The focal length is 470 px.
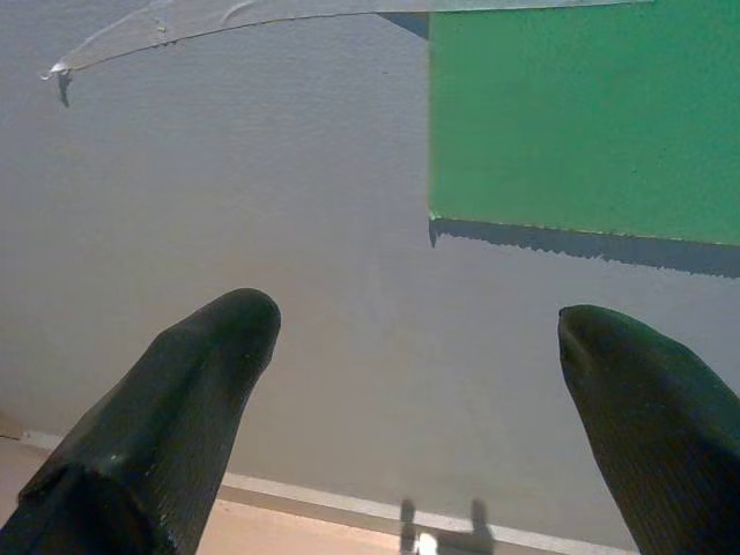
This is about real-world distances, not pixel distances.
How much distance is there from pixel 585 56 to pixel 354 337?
9.45 inches

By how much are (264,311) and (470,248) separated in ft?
0.616

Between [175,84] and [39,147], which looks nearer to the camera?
[175,84]

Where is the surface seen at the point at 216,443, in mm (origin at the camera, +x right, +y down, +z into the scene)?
(-25, 27, 75)

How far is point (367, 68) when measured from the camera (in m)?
0.208

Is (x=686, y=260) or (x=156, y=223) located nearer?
(x=686, y=260)

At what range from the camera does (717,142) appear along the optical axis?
7.75 inches

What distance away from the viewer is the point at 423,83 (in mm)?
207

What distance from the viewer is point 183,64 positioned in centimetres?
22.6

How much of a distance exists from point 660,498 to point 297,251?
261 millimetres

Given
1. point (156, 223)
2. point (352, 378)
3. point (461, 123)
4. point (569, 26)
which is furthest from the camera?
point (352, 378)

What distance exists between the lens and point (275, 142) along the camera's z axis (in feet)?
0.825

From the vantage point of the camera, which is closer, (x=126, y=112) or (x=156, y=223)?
(x=126, y=112)

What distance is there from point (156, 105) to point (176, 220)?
84mm

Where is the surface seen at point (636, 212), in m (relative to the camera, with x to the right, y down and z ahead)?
(0.129, -0.032, 0.231)

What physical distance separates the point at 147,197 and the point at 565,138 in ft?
0.814

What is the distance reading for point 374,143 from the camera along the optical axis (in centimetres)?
23.8

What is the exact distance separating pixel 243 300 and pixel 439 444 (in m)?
0.393

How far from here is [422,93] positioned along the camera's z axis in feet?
0.691

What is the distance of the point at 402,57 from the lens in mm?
200

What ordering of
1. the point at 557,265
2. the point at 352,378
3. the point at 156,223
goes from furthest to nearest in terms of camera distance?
the point at 352,378
the point at 156,223
the point at 557,265

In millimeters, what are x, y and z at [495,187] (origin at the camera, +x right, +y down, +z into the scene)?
(61, -44, 237)

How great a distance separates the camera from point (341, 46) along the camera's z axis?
0.203m
